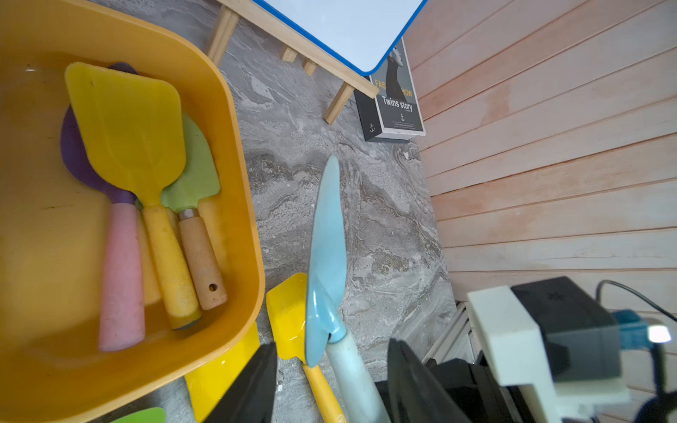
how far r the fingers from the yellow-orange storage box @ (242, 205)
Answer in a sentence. The yellow-orange storage box @ (242, 205) is 16 centimeters away.
